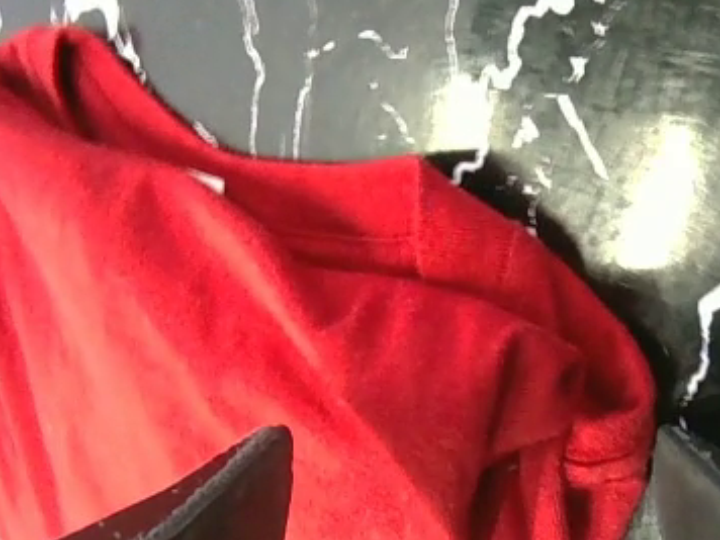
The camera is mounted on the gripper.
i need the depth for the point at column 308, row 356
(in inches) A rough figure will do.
Roughly 7 in.
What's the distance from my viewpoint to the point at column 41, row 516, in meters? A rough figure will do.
0.29 m or so.
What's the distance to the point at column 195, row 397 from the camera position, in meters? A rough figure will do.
Depth: 0.19 m.
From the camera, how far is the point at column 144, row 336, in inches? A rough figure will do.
Estimated at 8 in.
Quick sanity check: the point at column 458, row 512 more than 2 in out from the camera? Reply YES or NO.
YES
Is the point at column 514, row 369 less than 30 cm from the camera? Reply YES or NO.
YES
